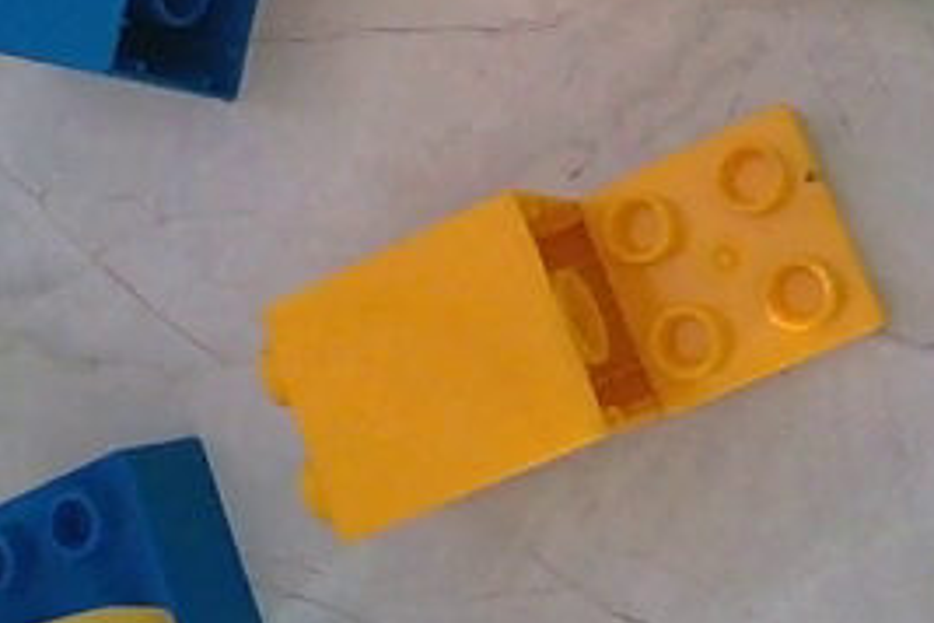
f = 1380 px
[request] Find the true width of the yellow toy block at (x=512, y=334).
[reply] 3.0 centimetres
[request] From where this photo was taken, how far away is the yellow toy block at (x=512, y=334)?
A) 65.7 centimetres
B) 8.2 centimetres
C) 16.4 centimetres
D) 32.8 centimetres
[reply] C
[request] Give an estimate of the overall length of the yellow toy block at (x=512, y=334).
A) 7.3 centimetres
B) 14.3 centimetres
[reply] A
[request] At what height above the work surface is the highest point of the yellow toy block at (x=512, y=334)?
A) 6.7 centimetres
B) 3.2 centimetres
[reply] B
